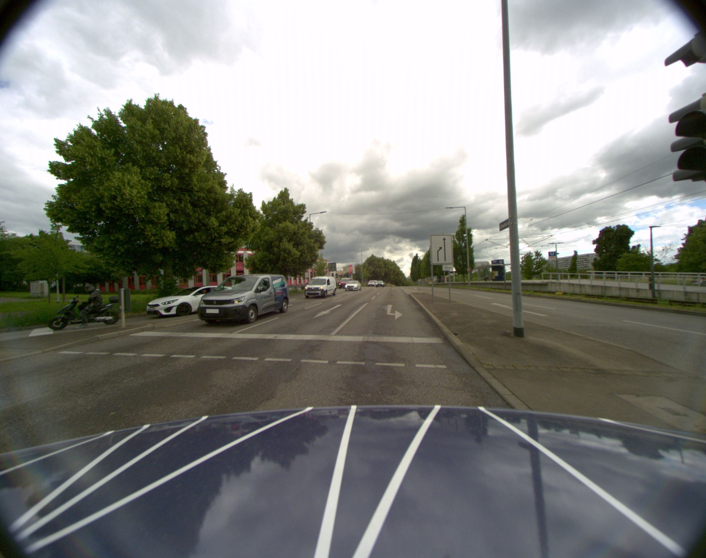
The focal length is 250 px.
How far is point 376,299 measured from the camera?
18.4 m

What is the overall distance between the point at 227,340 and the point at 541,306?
1487 cm

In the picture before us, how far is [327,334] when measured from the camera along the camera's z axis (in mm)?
7427

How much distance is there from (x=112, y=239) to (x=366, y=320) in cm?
1371

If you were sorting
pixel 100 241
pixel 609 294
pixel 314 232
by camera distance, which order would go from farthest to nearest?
1. pixel 314 232
2. pixel 609 294
3. pixel 100 241

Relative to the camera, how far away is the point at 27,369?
4.99 m

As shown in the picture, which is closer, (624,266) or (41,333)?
(41,333)

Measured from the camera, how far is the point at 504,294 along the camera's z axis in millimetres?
21718

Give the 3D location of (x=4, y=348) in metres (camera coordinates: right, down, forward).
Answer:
(-8.86, 1.69, 6.28)

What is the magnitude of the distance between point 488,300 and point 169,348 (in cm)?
1747

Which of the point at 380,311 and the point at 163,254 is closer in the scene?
the point at 380,311

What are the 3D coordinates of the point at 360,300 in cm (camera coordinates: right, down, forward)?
(45, 137, 1782)

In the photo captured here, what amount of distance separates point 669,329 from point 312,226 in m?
28.2

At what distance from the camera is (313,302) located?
17533 mm

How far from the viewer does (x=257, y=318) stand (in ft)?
29.9

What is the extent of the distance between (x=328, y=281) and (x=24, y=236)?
59.9m

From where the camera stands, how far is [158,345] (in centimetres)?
648

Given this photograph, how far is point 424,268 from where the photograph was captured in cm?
6361

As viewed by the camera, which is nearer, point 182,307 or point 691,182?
point 691,182

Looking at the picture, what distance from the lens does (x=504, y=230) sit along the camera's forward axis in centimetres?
597

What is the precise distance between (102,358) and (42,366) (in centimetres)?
87

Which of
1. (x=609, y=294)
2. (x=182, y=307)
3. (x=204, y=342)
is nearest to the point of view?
(x=204, y=342)

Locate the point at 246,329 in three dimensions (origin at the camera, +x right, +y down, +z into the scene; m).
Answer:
(-3.65, 1.61, 8.43)
